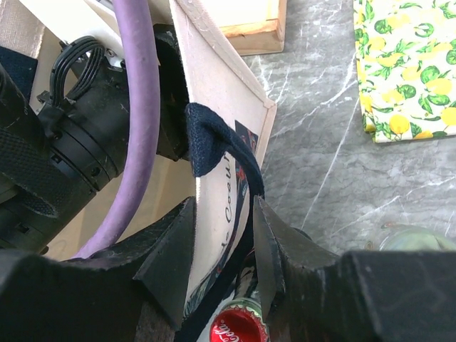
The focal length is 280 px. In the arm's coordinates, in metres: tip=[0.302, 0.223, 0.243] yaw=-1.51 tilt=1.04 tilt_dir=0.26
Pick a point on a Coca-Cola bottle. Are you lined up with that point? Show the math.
Coca-Cola bottle: at (238, 323)
Where the gripper would land if it went straight down: (290, 205)
Gap right in the image: about 0.011 m (measured in the arm's xy plane; from this camera angle, the point appears left of the landing spot)
Gap up in the image: about -0.057 m
Image right, in the arm's axes = (cos(yaw), sin(yaw)) = (cos(-1.51), sin(-1.51)) = (0.061, -0.998)
Image up, in the arm's axes = (-sin(yaw), cos(yaw)) = (0.998, 0.061)
Move = gap right * image right + gap up * image up = 0.011 * (0.061, -0.998) + (-0.057) * (0.998, 0.061) = (-0.056, -0.014) m
Target = tip + move = (0.302, 0.223) + (-0.056, -0.014) = (0.246, 0.209) m
Distance to move = sqrt((-0.056)^2 + (-0.014)^2) = 0.058 m
Lined up (within 0.02 m)? 0.058 >= 0.02, so no
